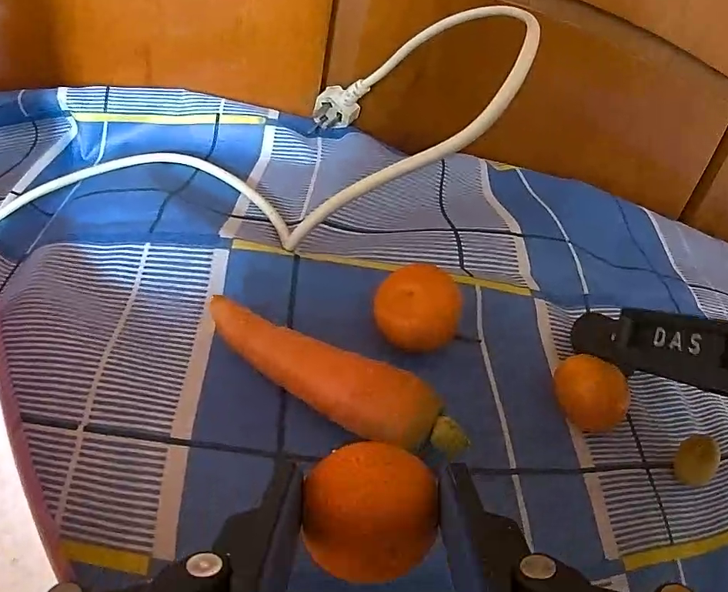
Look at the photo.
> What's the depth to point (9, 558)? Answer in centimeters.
10.4 cm
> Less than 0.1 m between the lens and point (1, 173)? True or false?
False
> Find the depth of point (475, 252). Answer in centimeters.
27.1 cm
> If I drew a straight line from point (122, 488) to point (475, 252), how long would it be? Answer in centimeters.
21.9 cm
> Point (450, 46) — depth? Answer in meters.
0.317 m
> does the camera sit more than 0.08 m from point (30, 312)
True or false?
True
